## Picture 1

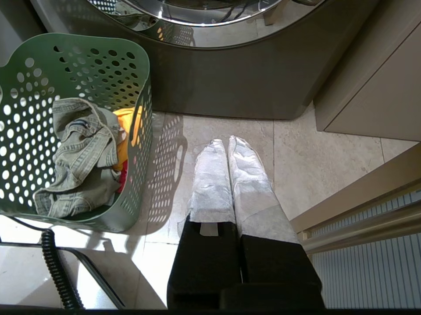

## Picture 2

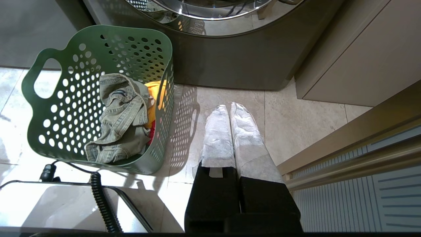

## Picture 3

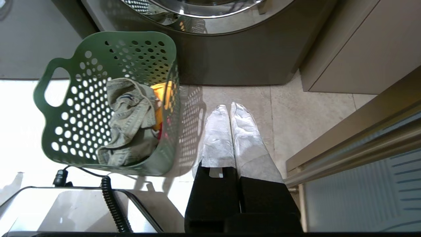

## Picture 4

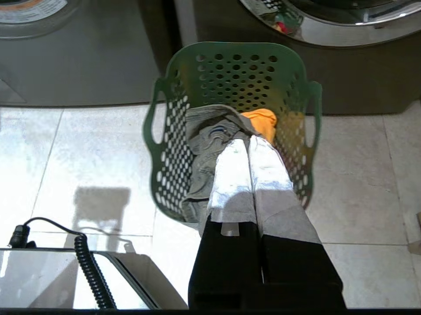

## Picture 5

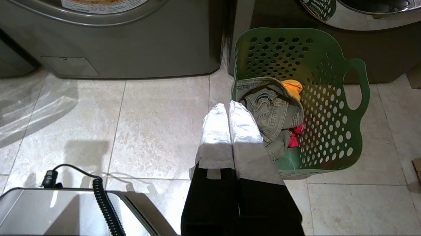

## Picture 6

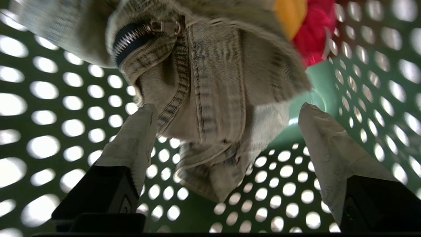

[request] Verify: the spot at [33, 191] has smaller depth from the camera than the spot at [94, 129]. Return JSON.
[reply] {"answer": true}
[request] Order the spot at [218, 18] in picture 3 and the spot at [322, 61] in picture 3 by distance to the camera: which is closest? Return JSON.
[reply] {"answer": "spot at [218, 18] in picture 3"}
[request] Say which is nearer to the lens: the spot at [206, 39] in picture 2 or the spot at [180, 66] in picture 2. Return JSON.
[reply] {"answer": "spot at [206, 39] in picture 2"}
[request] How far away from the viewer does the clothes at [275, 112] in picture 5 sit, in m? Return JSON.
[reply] {"answer_m": 0.653}
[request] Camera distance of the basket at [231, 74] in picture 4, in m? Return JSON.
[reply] {"answer_m": 0.659}
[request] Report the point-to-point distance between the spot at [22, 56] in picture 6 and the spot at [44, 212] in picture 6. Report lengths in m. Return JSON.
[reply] {"answer_m": 0.140}
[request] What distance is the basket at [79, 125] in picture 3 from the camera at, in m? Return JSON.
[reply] {"answer_m": 0.587}
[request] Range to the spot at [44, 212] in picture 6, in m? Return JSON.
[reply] {"answer_m": 0.169}
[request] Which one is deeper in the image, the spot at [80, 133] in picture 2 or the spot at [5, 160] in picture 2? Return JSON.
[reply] {"answer": "spot at [5, 160] in picture 2"}
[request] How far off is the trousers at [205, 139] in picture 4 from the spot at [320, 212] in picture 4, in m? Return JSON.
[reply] {"answer_m": 0.373}
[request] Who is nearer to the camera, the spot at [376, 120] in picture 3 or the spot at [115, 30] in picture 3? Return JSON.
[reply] {"answer": "spot at [376, 120] in picture 3"}
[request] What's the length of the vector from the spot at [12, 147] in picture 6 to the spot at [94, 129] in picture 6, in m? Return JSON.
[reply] {"answer_m": 0.071}
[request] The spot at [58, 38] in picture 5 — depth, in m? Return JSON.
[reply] {"answer_m": 0.657}
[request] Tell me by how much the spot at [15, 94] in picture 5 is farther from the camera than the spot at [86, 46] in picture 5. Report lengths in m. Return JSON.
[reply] {"answer_m": 0.152}
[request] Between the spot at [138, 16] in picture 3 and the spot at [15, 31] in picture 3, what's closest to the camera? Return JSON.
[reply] {"answer": "spot at [138, 16] in picture 3"}
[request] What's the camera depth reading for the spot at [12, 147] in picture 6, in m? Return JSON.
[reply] {"answer_m": 0.167}
